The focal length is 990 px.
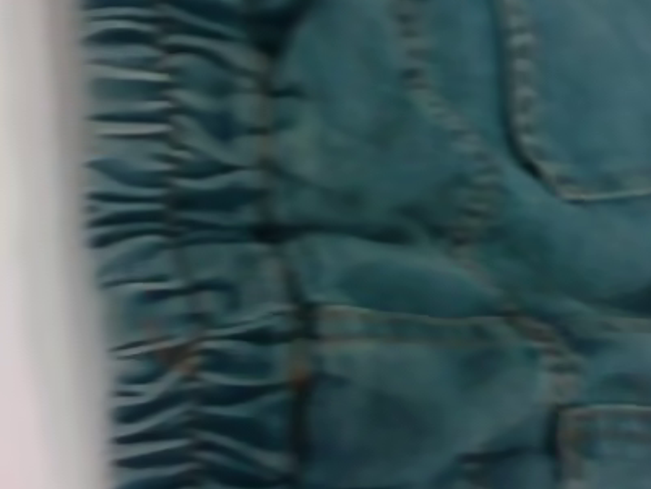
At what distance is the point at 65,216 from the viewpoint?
8.29 inches

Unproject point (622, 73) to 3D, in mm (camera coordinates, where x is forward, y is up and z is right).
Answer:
(324, 55, 96)

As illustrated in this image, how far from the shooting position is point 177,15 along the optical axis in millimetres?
224

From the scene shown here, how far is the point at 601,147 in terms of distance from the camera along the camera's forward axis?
31.1 cm

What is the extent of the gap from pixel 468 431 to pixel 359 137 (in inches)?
3.11

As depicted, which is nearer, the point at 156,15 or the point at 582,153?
the point at 156,15

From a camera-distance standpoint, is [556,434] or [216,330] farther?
[556,434]

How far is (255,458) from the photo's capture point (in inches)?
8.42

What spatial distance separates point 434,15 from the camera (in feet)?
0.901

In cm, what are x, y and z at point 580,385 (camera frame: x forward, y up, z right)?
(27.9, -4.0, 7.1)

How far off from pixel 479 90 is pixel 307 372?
0.355ft

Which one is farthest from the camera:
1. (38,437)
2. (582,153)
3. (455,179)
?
(582,153)

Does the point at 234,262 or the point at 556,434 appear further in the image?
the point at 556,434

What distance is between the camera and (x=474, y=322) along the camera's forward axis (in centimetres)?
25.8

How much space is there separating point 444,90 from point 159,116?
0.088 metres

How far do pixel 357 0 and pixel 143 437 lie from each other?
121mm

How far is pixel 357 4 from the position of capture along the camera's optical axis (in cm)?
25.1

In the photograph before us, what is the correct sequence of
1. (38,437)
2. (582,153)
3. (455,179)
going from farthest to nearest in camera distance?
(582,153) → (455,179) → (38,437)

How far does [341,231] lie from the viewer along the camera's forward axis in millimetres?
238

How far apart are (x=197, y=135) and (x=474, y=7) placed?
0.345 ft

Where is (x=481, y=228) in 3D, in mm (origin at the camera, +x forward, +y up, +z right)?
(268, 4, 42)

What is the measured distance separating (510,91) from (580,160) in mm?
32

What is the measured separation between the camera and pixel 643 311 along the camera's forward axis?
0.308 metres
